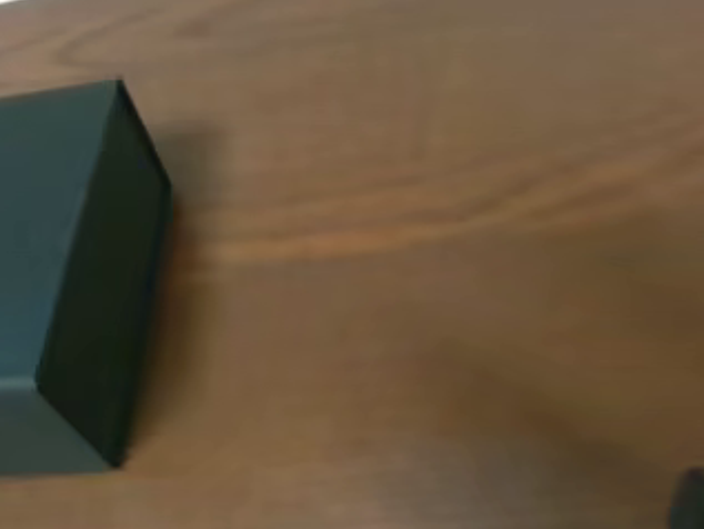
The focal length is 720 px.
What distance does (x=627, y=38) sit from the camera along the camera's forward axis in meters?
0.451

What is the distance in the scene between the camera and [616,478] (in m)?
0.287

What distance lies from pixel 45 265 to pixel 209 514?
0.410 ft

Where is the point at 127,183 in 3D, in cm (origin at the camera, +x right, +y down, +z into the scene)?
(-11.5, -4.1, 36.2)

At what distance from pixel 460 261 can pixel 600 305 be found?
2.70 inches

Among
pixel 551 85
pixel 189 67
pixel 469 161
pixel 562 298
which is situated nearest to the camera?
pixel 562 298

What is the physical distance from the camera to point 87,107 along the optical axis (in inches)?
13.99

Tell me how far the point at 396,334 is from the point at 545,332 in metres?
0.067

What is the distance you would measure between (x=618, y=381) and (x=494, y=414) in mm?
54

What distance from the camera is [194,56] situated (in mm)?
513

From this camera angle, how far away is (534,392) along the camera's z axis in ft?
1.031

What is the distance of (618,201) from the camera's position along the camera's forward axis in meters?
0.372

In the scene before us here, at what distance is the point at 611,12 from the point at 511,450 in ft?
1.012

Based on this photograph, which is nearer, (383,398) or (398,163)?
(383,398)

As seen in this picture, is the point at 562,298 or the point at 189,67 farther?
the point at 189,67

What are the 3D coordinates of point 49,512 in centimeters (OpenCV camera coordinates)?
(-13.4, 11.0, 31.0)

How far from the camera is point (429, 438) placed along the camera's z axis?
0.308 meters

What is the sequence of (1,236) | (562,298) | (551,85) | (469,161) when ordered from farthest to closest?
(551,85) > (469,161) > (562,298) > (1,236)

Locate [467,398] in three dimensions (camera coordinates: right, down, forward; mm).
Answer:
(50, 58, 317)

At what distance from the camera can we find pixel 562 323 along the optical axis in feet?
1.094

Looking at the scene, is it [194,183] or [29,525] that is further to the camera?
[194,183]

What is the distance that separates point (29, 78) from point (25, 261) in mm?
295

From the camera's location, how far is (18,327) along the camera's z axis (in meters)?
0.274
